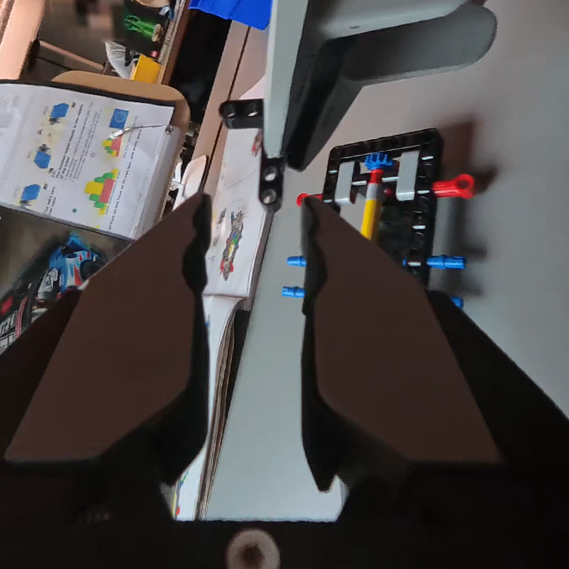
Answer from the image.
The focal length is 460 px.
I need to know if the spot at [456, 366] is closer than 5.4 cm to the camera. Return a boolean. False
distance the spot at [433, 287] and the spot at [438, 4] About 115 mm, straight-line.
